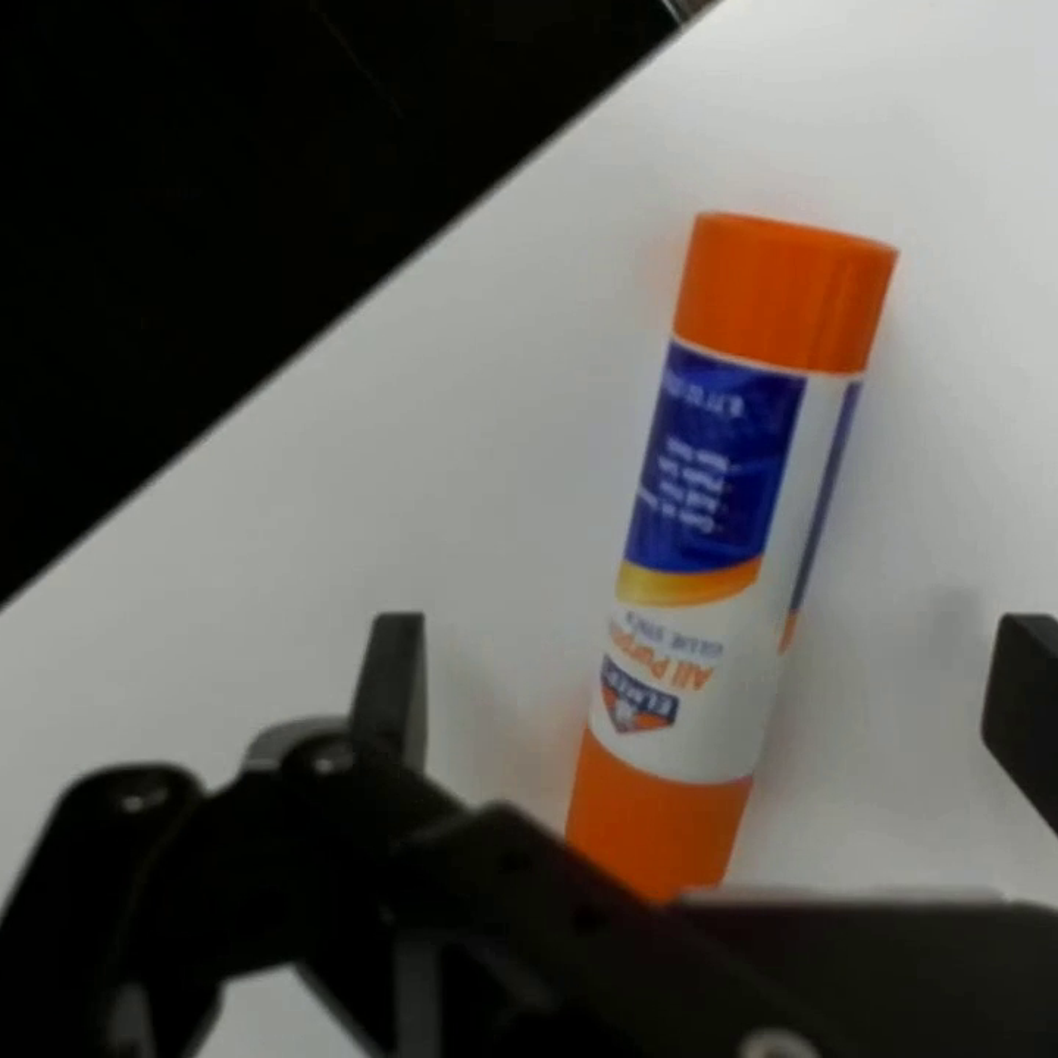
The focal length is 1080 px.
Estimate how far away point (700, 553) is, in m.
0.138
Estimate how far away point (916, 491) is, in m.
0.161
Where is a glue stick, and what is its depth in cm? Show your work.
Location: (716, 484)
Opposite edges: (627, 531), (806, 580)
Size in pixels = √((806 − 627)² + (580 − 531)²) = 186 px
Physical size ≈ 2.4 cm
Depth = focal length × physical size / size in pixels = 1080 × 2.4 / 186 = 13.9 cm
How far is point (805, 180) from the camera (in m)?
0.148
